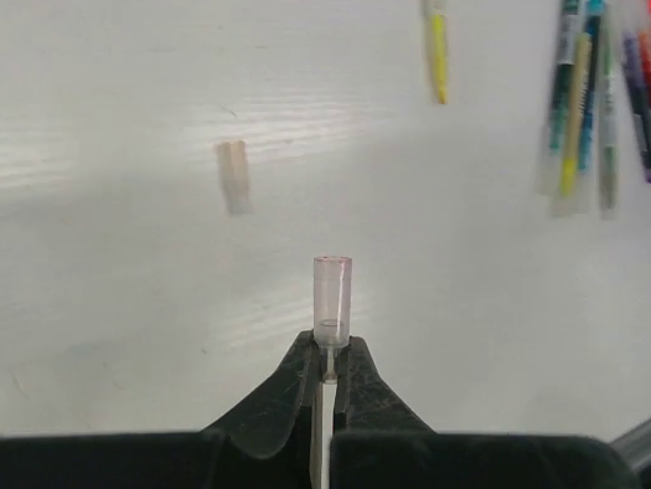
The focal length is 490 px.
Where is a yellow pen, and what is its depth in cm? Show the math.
Location: (585, 41)
Edge pixels: (565, 198), (585, 33)
Size in pixels = sqrt((585 - 565)**2 + (198 - 33)**2) = 166 px
Real size ~ 10.4 cm
Distance from the camera = focal length * real size / size in pixels = 490 * 10.4 / 166 = 30.7 cm
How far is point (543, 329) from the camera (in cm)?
34.4
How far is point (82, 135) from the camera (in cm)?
19.2
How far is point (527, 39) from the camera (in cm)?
29.4
